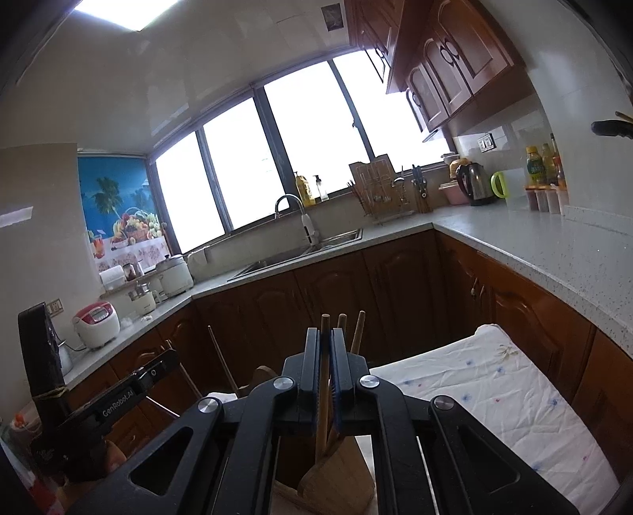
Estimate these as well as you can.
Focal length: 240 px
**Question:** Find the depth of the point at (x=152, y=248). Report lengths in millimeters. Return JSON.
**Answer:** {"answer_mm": 1871}

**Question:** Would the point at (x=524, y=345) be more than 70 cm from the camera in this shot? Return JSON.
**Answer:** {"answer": false}

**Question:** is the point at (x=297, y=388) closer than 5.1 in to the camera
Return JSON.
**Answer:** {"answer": true}

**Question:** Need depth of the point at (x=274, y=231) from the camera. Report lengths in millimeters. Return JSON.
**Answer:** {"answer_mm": 1777}

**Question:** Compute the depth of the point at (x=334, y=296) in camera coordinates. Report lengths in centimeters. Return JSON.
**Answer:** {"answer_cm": 122.4}

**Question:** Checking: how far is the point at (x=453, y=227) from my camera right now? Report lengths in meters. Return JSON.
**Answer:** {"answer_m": 0.794}

